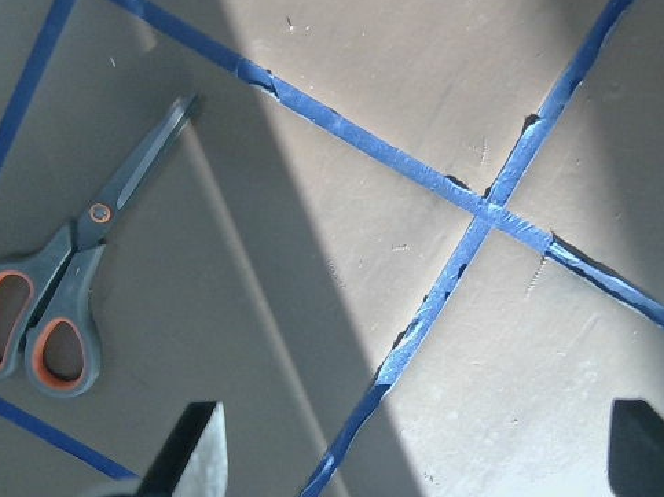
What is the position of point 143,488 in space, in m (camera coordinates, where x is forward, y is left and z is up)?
(0.107, 0.031, -0.040)

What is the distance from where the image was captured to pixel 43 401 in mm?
370

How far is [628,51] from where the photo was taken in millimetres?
302

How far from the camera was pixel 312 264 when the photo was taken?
33.7 cm

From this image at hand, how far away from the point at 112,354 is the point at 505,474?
225 millimetres

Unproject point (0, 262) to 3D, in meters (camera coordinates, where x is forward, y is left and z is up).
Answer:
(0.358, 0.179, -0.008)

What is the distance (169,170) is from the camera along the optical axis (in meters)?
0.34

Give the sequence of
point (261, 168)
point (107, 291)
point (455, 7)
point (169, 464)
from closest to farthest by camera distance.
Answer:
point (169, 464) → point (455, 7) → point (261, 168) → point (107, 291)

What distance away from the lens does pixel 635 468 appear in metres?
0.12

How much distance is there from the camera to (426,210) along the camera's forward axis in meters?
0.33

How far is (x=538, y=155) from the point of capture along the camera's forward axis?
315 millimetres

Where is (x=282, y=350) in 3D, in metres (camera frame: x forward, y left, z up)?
(0.348, 0.026, -0.055)

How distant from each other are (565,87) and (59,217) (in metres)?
0.27

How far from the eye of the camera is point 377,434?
35.0 cm

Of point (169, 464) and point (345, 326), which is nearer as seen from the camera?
point (169, 464)

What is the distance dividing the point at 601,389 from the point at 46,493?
1.048 ft

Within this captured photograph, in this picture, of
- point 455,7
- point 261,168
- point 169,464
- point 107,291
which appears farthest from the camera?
point 107,291

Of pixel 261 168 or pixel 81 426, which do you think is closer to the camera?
pixel 261 168

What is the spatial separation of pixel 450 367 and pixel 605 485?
0.356 ft

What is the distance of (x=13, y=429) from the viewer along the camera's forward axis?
1.234 ft

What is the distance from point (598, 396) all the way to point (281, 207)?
7.66 inches

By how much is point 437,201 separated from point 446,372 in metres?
0.09
